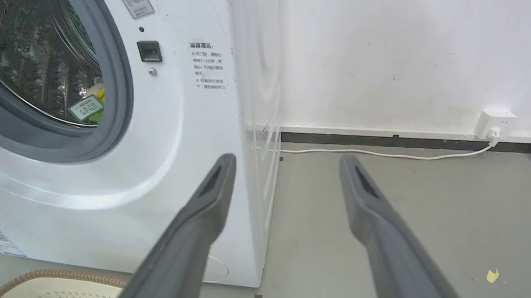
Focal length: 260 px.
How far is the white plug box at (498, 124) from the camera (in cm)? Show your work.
True size ≈ 11.4 cm
Endpoints: (477, 124), (515, 125)
Apparent size = √((515 - 477)² + (125 - 124)²) = 38 px
Depth = focal length · true size / apparent size = 260 · 11.4 / 38 = 78.0 cm
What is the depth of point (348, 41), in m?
0.729
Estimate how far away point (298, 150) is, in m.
0.917
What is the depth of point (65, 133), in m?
0.441
